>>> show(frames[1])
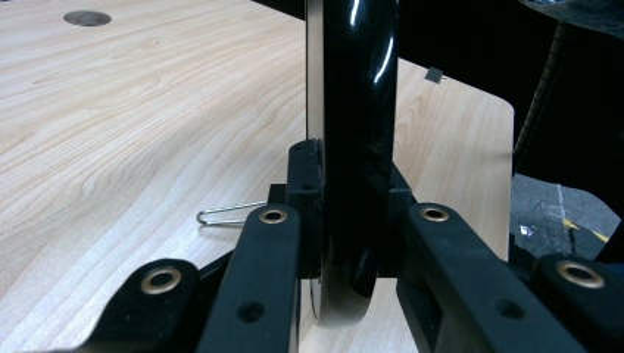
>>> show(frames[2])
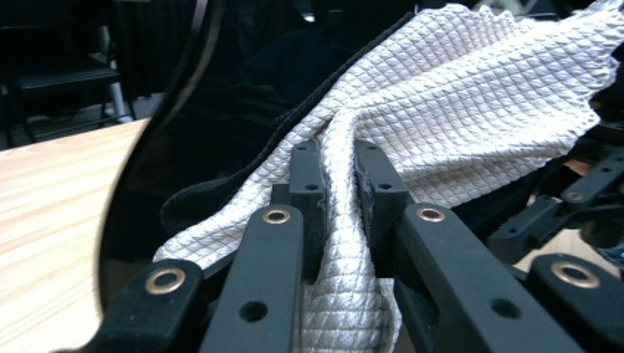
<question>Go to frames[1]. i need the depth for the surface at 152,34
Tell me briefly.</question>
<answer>Maybe 0.391 m.</answer>
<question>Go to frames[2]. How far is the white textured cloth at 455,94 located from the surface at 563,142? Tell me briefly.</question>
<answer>Roughly 0.039 m in a straight line.</answer>
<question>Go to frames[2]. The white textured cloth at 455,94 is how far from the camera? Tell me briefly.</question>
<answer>Approximately 0.117 m.</answer>
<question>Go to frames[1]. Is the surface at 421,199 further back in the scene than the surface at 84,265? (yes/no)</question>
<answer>Yes.</answer>
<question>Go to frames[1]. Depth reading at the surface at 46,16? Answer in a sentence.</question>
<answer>It's roughly 0.371 m from the lens.</answer>
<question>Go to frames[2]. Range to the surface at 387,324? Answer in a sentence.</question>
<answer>It's roughly 0.079 m from the lens.</answer>
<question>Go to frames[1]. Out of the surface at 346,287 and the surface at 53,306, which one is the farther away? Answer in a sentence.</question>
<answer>It's the surface at 53,306.</answer>
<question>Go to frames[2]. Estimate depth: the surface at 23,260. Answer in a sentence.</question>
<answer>That's 0.245 m.</answer>
